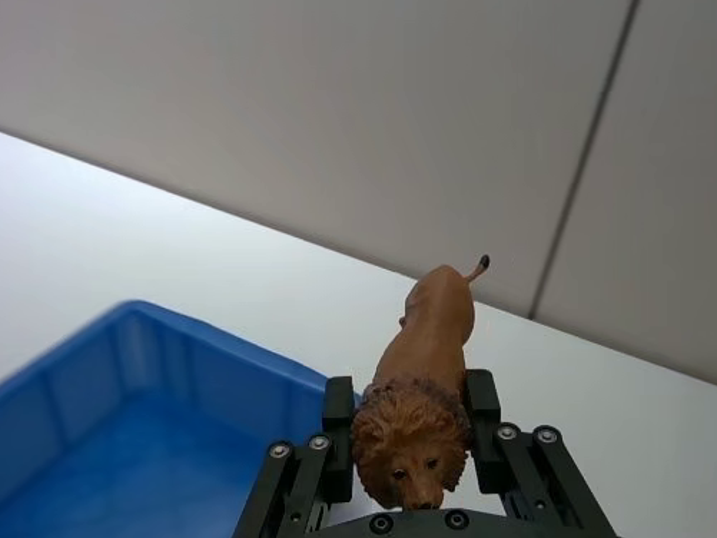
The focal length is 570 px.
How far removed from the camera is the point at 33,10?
0.598 m

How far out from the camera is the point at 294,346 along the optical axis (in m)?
0.455

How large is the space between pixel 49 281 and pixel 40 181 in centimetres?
18.0

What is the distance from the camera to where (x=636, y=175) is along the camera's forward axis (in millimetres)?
414

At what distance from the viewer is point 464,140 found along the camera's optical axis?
1.516ft

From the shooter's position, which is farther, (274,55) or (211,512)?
(274,55)

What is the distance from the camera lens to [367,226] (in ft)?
1.795

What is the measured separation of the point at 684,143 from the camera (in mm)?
388

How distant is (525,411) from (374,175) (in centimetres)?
24.3

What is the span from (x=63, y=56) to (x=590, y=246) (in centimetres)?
56.9

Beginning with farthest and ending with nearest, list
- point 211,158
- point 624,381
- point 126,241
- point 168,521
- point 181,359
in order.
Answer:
point 211,158, point 126,241, point 624,381, point 181,359, point 168,521

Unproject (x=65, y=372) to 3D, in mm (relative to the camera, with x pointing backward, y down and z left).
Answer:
(-335, 60, 168)

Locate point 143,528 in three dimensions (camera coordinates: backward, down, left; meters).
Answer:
(-0.320, 0.143, 0.118)

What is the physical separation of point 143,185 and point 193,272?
17.2 centimetres

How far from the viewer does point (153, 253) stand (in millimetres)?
535

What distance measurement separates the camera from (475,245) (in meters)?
0.504

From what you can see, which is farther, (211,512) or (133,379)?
(133,379)

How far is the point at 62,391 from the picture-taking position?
0.337 m

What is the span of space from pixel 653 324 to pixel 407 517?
0.429 meters

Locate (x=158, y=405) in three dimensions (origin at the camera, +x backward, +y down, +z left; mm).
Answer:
(-387, 91, 134)

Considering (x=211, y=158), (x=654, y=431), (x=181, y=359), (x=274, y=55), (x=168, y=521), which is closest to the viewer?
(x=168, y=521)

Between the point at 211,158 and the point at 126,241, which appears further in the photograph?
the point at 211,158

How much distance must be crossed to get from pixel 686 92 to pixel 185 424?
407mm
